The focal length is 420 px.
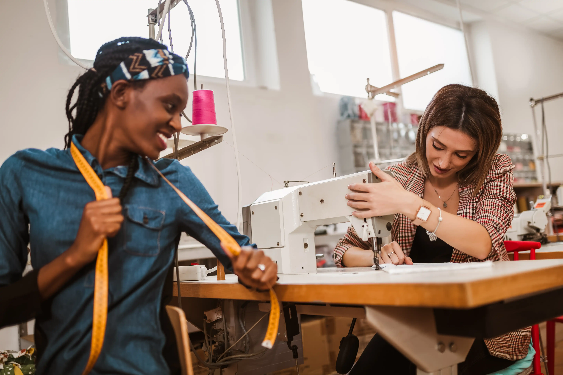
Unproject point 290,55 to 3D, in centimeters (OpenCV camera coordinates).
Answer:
(8, -123, 392)

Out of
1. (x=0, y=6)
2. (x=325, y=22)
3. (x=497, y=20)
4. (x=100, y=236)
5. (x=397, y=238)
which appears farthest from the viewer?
(x=497, y=20)

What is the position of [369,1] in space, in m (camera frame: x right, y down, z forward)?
(0.99, -2.10, 4.76)

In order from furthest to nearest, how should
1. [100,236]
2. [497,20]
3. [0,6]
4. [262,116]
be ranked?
[497,20], [262,116], [0,6], [100,236]

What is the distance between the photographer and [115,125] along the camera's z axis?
90 centimetres

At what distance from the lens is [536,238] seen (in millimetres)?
2734

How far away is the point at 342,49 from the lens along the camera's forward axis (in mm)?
4551

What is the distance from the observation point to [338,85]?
446 cm

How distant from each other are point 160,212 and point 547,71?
7245mm

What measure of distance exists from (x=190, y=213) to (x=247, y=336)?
2.10 ft

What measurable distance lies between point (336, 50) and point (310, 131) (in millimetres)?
1078

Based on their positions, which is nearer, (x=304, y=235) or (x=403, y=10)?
(x=304, y=235)

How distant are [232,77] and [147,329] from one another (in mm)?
3118

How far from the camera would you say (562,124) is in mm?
6438

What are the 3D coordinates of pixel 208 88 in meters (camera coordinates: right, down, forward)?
(-0.58, -0.78, 3.34)

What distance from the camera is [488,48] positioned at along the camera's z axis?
5.65 meters

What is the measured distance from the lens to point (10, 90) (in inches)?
101

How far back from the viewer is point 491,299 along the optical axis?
27.9 inches

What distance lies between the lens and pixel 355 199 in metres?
1.25

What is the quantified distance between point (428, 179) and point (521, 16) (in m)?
5.35

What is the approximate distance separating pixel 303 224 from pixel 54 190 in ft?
2.50

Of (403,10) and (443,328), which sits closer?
(443,328)

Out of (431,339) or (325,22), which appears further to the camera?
(325,22)
